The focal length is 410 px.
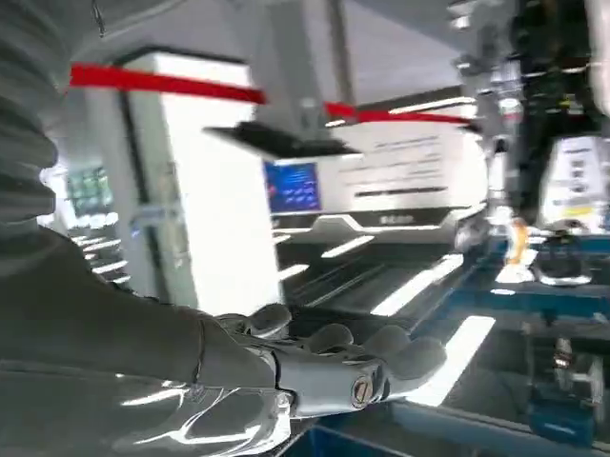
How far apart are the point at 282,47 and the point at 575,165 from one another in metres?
1.244

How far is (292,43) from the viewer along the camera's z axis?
52.27 inches

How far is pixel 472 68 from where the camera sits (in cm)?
171.1

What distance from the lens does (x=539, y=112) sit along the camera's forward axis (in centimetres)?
166.7

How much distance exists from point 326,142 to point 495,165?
822 millimetres

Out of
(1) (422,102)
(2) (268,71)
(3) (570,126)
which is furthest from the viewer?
(1) (422,102)

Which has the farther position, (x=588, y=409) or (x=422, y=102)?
(x=422, y=102)

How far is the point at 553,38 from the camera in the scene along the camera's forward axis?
1.618 metres

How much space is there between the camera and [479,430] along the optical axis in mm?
2159

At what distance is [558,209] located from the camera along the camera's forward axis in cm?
164.1

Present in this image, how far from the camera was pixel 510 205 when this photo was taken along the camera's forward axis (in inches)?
68.55

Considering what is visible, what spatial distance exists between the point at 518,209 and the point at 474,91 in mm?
548

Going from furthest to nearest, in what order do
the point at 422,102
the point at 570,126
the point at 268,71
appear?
the point at 422,102 → the point at 570,126 → the point at 268,71

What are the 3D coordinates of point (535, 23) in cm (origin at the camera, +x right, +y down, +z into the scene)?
(94.3, -84.3, 161.9)

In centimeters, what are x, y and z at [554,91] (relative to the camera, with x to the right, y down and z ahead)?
(102.0, -56.1, 161.3)

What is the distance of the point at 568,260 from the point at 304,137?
1342 mm

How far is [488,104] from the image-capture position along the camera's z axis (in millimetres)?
1697

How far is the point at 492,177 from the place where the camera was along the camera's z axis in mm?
1743

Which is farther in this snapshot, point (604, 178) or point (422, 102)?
point (422, 102)

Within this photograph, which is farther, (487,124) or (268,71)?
(487,124)

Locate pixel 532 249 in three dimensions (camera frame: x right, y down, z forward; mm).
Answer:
(1046, 99, 1821)

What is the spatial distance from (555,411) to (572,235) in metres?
0.825

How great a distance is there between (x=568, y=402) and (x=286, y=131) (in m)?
1.775
